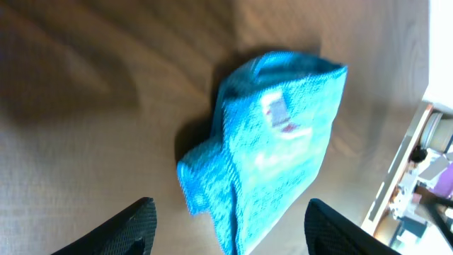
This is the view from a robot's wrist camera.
> Give me the depth of the blue cloth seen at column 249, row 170.
16 centimetres, roughly.
> Left or right: which way must the jaws travel to line up with the blue cloth?
Easy: right.
